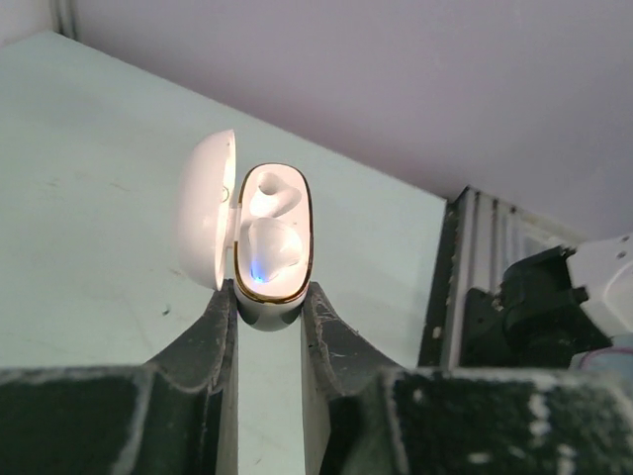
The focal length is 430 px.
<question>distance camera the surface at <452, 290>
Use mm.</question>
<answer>The surface at <452, 290> sits about 545 mm away.</answer>
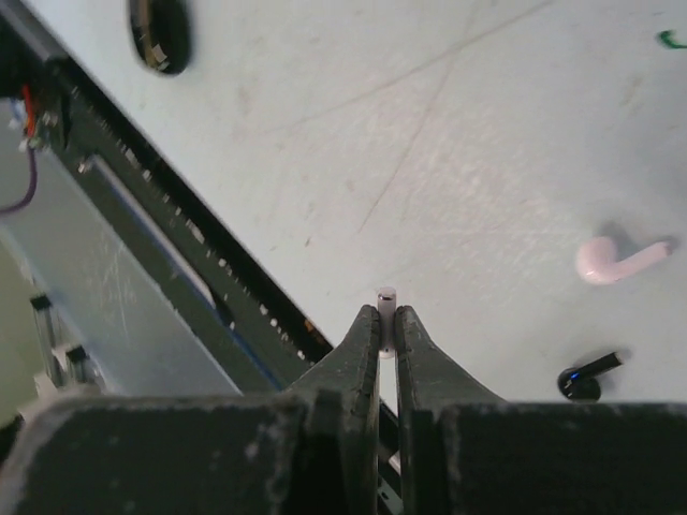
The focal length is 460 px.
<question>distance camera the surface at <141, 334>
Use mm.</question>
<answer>The surface at <141, 334> sits about 583 mm away.</answer>
